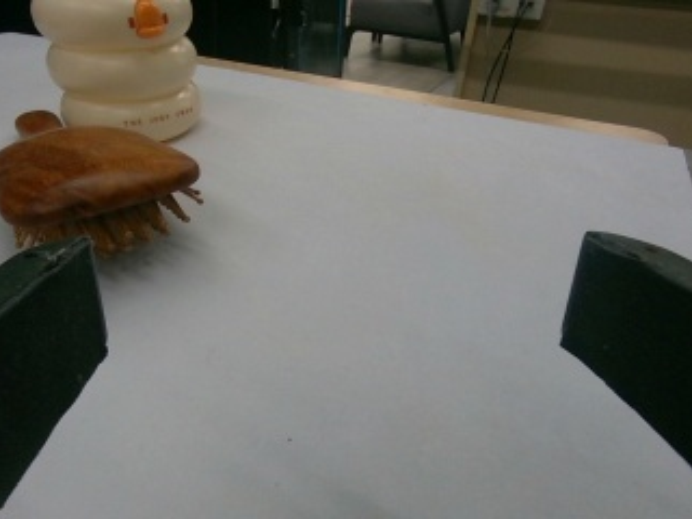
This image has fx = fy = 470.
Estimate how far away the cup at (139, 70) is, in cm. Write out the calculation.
Actual span ≈ 9.6 cm
Edge pixels: (48, 70), (193, 70)
Apparent span = 193 - 48 = 145 px
Distance from the camera = focal length × actual span / apparent span = 470 × 9.6 / 145 = 31.1 cm
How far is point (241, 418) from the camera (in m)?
0.16
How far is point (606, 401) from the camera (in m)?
0.16
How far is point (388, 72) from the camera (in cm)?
313.4
